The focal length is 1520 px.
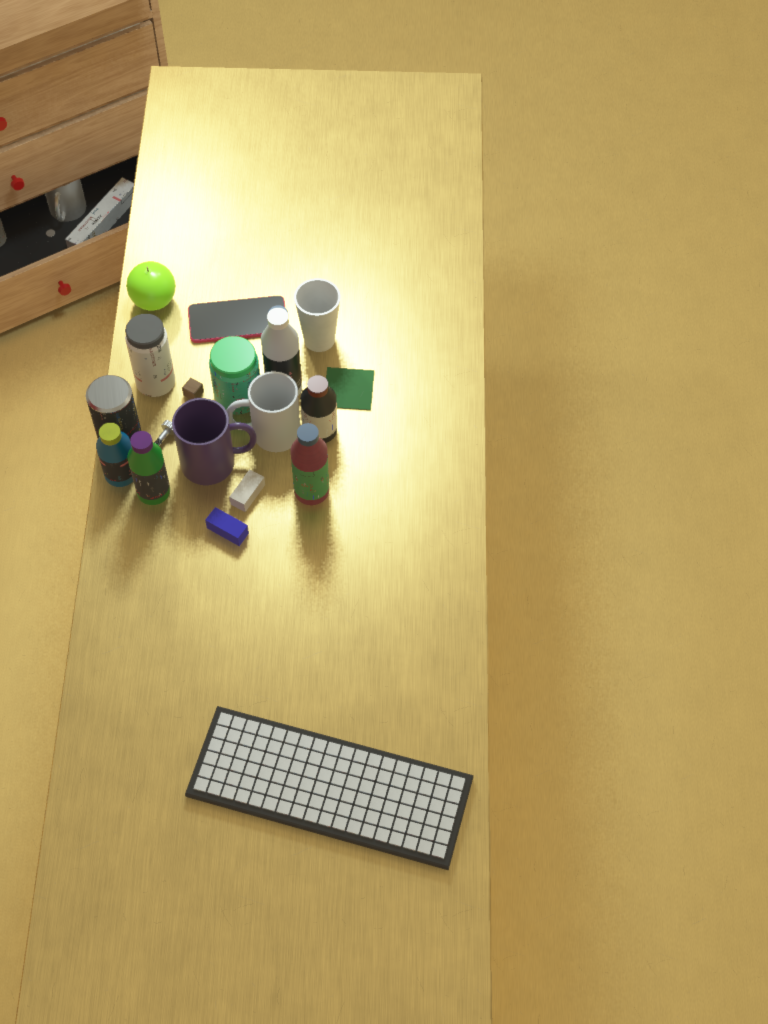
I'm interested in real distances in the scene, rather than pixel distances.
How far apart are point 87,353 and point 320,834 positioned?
1.49 m

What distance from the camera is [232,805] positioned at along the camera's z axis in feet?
6.49

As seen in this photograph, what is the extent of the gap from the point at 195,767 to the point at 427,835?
1.047 feet

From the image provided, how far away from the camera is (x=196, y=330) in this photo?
7.775 feet

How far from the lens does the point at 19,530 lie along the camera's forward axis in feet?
9.61

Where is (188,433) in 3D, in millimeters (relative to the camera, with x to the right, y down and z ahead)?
(-289, -116, 2240)

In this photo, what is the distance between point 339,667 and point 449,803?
0.818ft

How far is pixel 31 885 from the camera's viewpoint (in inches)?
101.66

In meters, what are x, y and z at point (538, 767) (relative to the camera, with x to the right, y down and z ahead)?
(0.275, 0.454, 2.694)

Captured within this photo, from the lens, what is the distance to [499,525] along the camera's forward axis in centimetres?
294.1

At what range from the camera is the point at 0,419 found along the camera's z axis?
10.030ft

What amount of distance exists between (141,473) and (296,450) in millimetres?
224

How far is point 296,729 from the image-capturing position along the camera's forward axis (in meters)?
2.03

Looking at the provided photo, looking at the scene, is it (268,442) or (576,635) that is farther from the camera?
(576,635)

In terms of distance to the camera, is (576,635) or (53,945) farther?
(576,635)

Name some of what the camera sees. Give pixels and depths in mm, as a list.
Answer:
- tile [351, 387]: 2324 mm
- cube [192, 389]: 2296 mm

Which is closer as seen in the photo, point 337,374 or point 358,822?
point 358,822

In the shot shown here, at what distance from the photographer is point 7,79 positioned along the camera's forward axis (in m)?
2.84
